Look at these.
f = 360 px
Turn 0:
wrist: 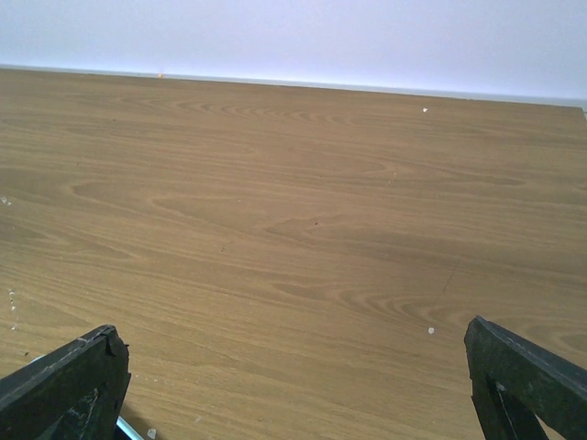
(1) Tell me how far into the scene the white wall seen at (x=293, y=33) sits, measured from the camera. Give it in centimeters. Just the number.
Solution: 47.2
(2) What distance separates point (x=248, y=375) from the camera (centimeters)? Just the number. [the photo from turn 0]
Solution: 27.6
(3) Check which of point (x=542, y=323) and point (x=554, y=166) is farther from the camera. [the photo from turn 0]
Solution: point (x=554, y=166)
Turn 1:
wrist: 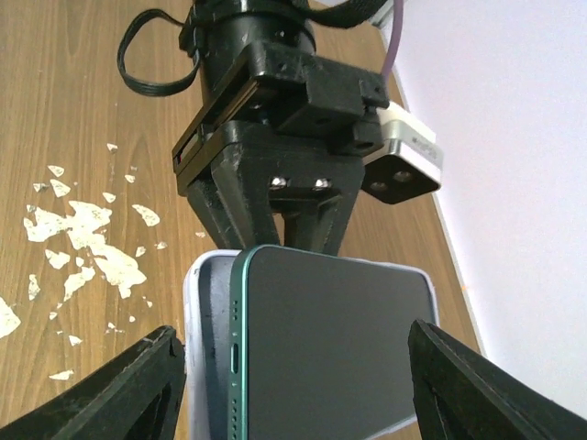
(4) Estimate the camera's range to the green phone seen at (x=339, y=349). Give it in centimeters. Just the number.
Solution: 13.1
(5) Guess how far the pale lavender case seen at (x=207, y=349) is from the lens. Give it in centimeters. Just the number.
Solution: 12.1
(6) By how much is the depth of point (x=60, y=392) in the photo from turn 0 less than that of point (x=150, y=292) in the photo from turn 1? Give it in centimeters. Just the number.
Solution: 23.9
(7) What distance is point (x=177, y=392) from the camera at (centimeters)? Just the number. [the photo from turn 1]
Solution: 9.5
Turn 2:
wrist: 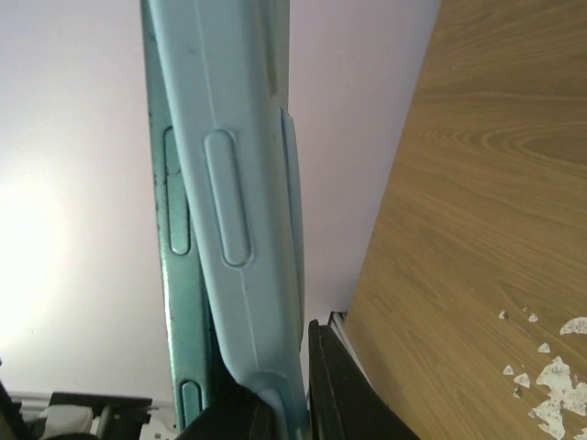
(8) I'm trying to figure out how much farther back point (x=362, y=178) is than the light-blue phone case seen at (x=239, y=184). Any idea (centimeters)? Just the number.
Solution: 67.2
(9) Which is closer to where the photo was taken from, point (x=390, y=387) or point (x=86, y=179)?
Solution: point (x=390, y=387)
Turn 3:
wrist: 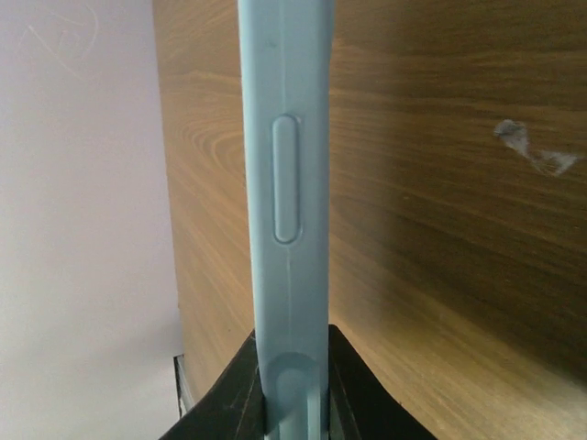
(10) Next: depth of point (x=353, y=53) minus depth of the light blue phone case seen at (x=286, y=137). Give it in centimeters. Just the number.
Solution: 7.3
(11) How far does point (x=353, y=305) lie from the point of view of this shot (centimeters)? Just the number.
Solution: 14.2
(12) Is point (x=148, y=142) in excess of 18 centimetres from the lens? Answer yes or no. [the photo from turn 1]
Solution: yes
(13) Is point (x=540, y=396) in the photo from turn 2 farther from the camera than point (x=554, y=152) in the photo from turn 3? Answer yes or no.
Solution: yes
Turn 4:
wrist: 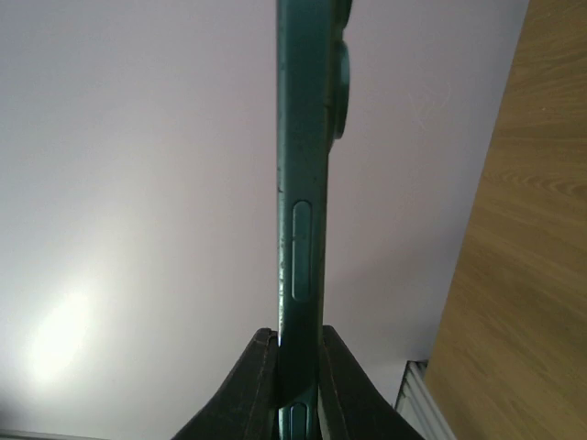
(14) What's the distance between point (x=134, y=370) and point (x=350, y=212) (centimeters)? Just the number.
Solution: 53.8
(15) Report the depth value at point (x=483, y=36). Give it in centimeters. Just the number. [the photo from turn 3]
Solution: 8.1
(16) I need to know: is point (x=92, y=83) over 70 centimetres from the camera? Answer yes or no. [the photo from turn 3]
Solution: no
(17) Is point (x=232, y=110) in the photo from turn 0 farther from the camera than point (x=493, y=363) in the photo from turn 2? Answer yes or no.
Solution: yes
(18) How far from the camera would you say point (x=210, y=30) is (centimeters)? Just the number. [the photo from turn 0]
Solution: 49.7
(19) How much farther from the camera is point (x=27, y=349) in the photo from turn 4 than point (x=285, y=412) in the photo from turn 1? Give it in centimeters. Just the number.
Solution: 60.2
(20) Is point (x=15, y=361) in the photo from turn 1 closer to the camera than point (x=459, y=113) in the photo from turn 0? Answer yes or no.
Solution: yes
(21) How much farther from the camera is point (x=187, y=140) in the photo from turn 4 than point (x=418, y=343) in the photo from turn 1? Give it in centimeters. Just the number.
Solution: 53.2
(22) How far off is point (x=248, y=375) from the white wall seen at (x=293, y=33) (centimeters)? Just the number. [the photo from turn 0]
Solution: 41.8
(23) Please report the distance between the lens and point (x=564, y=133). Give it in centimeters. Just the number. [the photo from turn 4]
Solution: 44.0
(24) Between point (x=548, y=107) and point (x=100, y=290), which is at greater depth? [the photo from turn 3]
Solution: point (x=100, y=290)
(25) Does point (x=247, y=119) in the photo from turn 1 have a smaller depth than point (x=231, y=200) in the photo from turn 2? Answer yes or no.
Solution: no
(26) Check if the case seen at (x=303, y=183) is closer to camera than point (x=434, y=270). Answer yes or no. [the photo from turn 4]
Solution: yes
